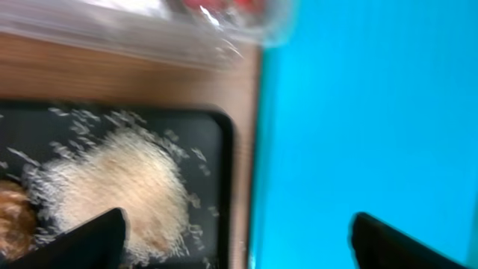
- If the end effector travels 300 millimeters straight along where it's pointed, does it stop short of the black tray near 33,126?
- nope
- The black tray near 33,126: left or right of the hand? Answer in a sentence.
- For the black tray near 33,126, it's left.
